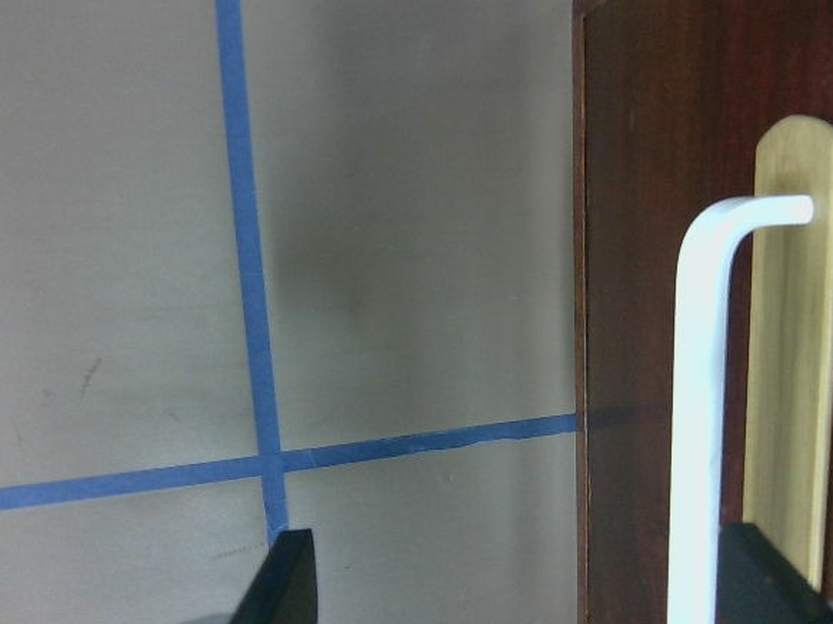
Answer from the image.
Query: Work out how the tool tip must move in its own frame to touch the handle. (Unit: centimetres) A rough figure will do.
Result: 5 right, 7 up, 1 forward
